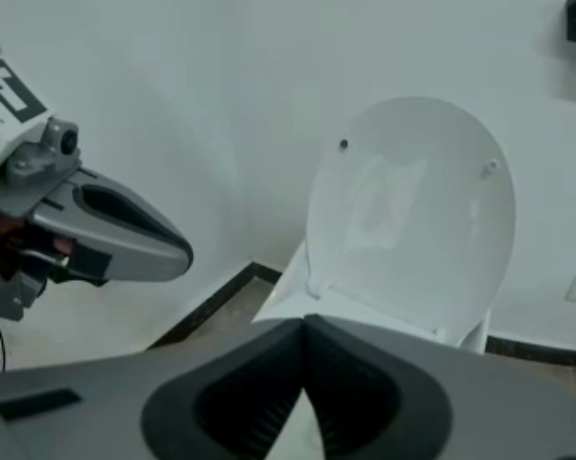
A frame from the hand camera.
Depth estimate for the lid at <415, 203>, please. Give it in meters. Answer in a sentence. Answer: That's 0.402 meters.
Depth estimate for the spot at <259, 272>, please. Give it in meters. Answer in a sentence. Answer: That's 1.270 meters.
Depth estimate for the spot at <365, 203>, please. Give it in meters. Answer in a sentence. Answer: That's 0.461 meters.
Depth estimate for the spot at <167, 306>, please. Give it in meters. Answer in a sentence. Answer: That's 0.894 meters.
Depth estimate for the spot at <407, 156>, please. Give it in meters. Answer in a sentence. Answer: That's 0.388 meters.
